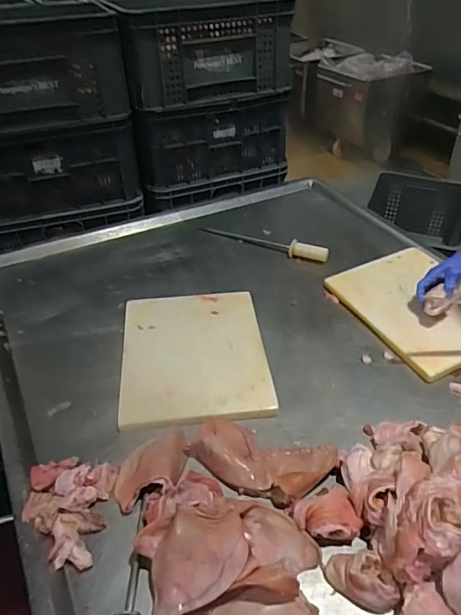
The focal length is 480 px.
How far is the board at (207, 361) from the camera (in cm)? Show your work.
Endpoints: (118, 394), (276, 393)
True span ≈ 33.8 cm
Span in the image = √((276 − 118)² + (394 − 393)²) = 158 px
Distance = focal length × true span / span in the image = 480 × 33.8 / 158 = 102.7 cm
